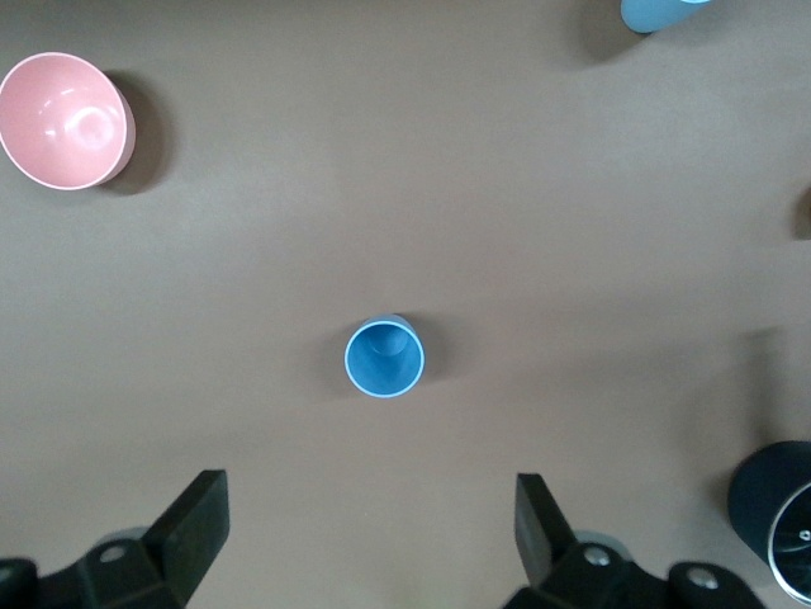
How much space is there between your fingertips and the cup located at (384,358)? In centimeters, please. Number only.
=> 41.7
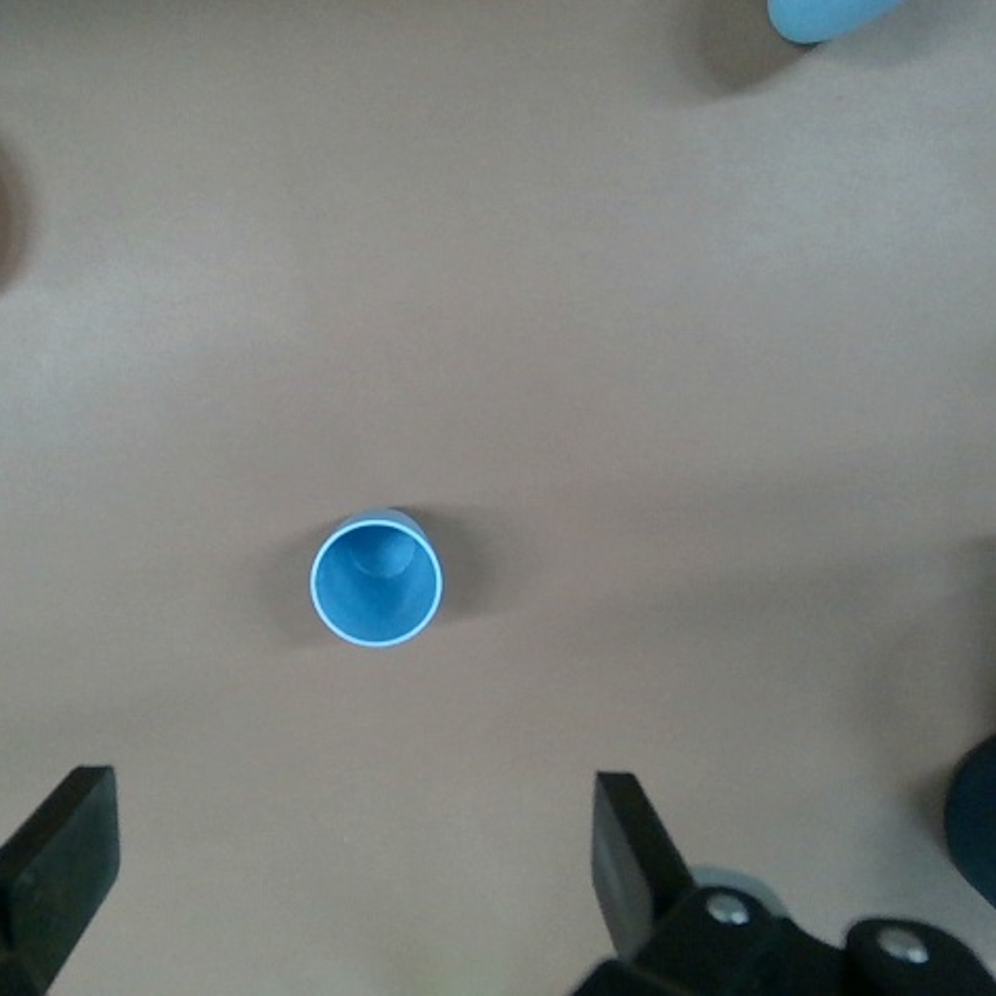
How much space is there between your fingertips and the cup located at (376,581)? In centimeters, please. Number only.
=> 41.7
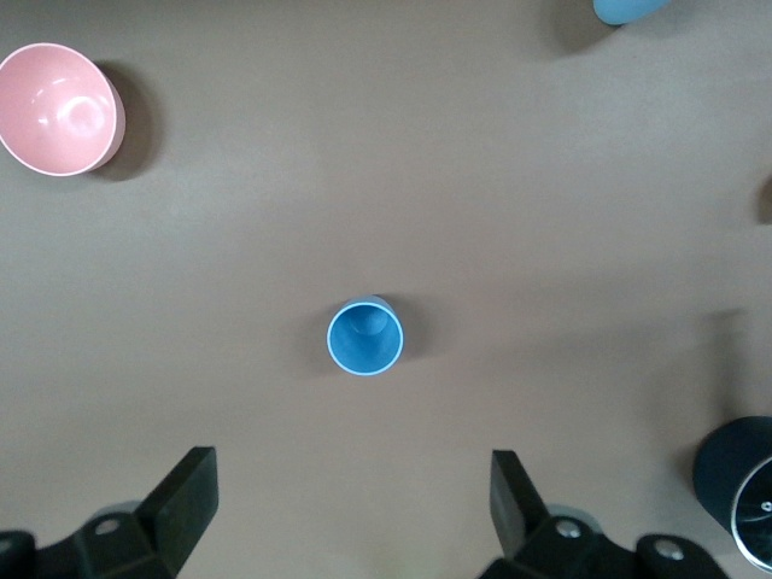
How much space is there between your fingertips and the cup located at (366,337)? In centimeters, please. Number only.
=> 41.6
